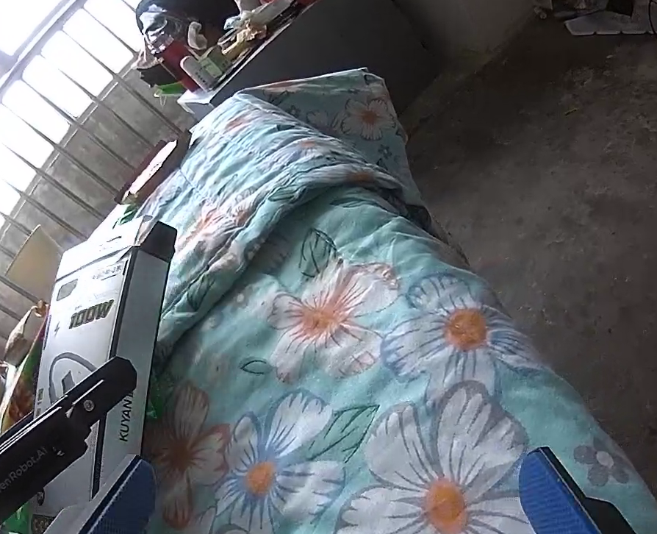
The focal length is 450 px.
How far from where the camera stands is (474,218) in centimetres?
86.2

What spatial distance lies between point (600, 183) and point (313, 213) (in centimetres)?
70.2

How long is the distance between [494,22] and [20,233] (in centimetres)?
231.7

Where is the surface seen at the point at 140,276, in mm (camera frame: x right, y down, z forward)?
(-104, 3, 237)

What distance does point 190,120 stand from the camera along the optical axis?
2246mm

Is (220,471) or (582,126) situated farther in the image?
(582,126)

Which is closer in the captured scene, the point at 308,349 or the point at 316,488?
the point at 316,488

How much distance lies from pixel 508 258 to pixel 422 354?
0.669m

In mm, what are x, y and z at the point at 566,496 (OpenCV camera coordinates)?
(52, 48, 78)

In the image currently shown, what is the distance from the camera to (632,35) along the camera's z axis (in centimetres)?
86.9

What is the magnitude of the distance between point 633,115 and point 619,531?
3.186 feet

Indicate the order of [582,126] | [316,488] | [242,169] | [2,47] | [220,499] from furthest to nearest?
[2,47], [582,126], [242,169], [220,499], [316,488]

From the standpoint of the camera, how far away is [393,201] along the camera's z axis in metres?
0.286

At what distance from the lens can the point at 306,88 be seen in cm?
54.0

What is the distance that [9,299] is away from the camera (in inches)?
81.11

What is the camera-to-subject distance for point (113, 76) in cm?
195.3

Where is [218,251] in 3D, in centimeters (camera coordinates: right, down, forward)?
(-6.7, -1.1, 27.2)

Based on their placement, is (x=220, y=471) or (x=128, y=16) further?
(x=128, y=16)

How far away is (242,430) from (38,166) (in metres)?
2.332

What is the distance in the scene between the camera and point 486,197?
0.871 m

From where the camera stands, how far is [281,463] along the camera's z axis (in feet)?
0.539

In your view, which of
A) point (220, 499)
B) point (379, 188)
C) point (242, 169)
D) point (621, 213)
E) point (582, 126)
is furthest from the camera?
point (582, 126)

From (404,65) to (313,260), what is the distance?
1.133 meters
